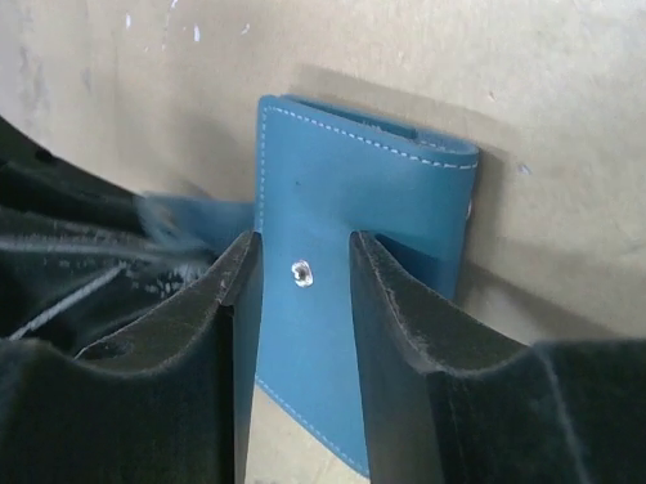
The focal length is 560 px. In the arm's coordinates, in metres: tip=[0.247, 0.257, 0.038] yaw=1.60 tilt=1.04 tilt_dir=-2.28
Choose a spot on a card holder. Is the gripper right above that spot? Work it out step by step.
Card holder: at (359, 174)
Going straight down, the gripper lands at: (384, 218)
Gap right in the image: about 0.005 m, after correcting for the viewing angle (in raw pixels, the point is left of the landing spot)
Gap up in the image: about 0.018 m
Image right, in the arm's axes = (cos(yaw), sin(yaw)) = (cos(1.60), sin(1.60)) = (-0.029, 1.000)
Image up, in the arm's axes = (-sin(yaw), cos(yaw)) = (-1.000, -0.029)
Move = gap right * image right + gap up * image up = 0.005 * (-0.029, 1.000) + 0.018 * (-1.000, -0.029) = (-0.018, 0.004) m
Goal = tip + move = (0.247, 0.257) + (-0.018, 0.004) = (0.229, 0.261) m
Length of the move = sqrt((-0.018)^2 + 0.004^2) = 0.018 m
Lined up (within 0.02 m)? 0.018 < 0.02, so yes
